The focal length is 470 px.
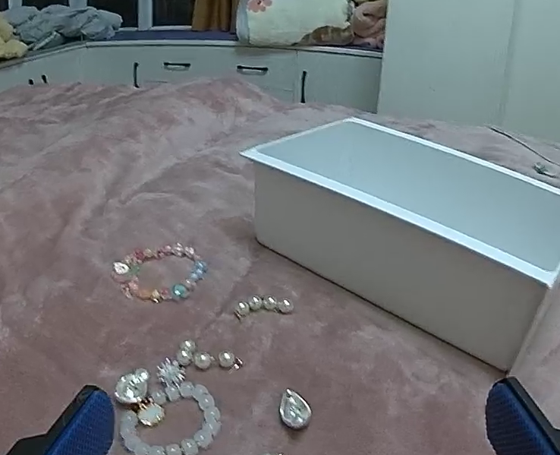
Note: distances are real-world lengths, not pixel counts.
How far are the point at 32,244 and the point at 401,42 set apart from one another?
1233 millimetres

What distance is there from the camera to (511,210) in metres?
0.428

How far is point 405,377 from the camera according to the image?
0.312m

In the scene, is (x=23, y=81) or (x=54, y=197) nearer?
(x=54, y=197)

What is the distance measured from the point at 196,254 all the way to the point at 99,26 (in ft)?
6.684

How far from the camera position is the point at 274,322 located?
363mm

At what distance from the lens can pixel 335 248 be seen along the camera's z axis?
1.308ft

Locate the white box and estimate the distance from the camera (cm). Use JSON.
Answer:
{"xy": [416, 241], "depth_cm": 33.1}

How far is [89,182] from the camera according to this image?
0.506 m

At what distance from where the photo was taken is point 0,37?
152.8 centimetres

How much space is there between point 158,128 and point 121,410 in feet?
1.524

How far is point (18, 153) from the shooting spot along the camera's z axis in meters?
0.694

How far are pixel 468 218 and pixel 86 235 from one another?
39.0 cm

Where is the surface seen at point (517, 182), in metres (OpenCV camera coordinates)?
(0.233, -0.046, 0.415)

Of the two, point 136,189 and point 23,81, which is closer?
point 136,189

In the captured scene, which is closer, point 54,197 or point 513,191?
point 513,191

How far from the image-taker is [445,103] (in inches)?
53.39

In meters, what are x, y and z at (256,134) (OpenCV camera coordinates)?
(-0.038, -0.146, 0.720)
